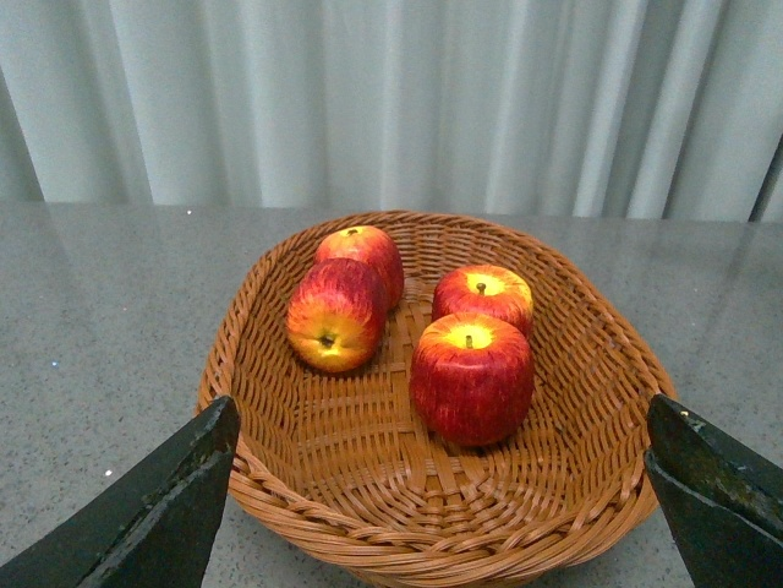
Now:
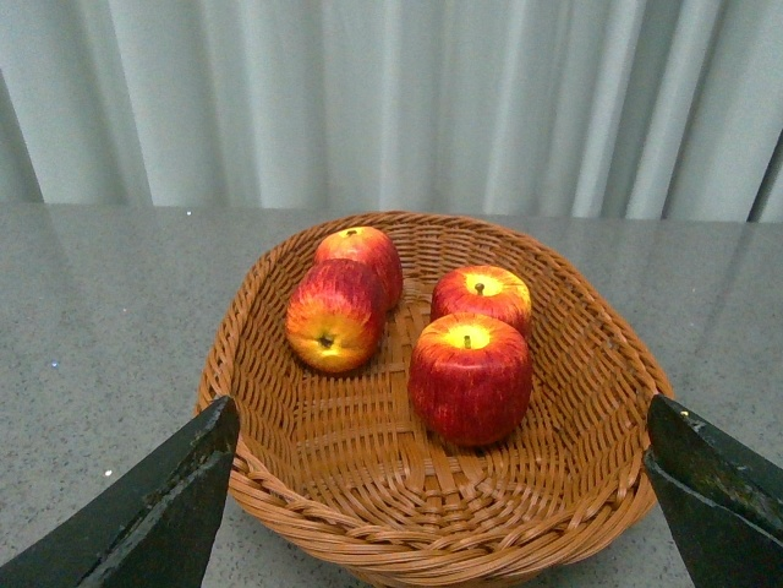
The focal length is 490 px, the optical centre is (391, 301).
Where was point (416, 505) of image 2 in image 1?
[417, 505]
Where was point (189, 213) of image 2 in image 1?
[189, 212]
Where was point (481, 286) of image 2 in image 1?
[483, 285]
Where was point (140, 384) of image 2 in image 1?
[140, 383]
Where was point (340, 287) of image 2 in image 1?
[341, 286]
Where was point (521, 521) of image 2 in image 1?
[523, 522]
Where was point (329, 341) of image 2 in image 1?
[330, 340]
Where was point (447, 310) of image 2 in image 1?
[448, 310]
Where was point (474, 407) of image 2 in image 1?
[475, 407]
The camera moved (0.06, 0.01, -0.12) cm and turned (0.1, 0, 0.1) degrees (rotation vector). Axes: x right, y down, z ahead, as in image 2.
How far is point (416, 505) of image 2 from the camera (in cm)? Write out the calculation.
Match in image 1: (417, 505)
Lens distortion: small
Corrected for the turn = (417, 505) rotated by (-0.1, 0, -0.1) degrees = (417, 506)
Parallax in x = 417 - 416 = 1 px, too small to triangulate
Depth ≈ 24.1 cm
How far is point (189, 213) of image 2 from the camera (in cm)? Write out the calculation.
Match in image 1: (189, 212)
Lens distortion: small
Corrected for the turn = (189, 212) rotated by (-0.1, 0, -0.1) degrees = (189, 213)
Parallax in x = 189 - 189 = 0 px, too small to triangulate
Depth ≈ 64.5 cm
